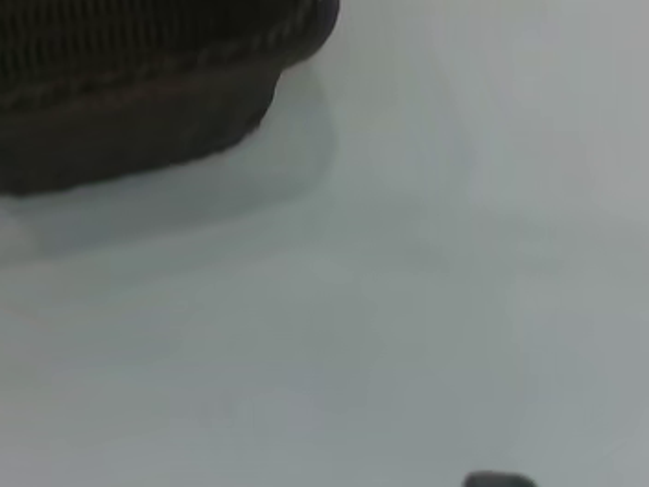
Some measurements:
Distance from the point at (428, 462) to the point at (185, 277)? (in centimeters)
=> As the crow flies, the point at (185, 277) to the point at (428, 462) is 13.0 cm.
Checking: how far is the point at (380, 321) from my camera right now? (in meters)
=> Along the camera's viewing axis, the point at (380, 321) is 0.482 m out.
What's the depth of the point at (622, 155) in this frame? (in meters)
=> The range from the camera to the point at (622, 155) is 0.536 m.
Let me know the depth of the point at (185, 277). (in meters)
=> The distance between the lens and the point at (185, 277) is 0.485 m.
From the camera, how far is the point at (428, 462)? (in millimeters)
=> The point at (428, 462) is at a depth of 452 mm.
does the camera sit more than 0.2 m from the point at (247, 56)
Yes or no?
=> Yes.
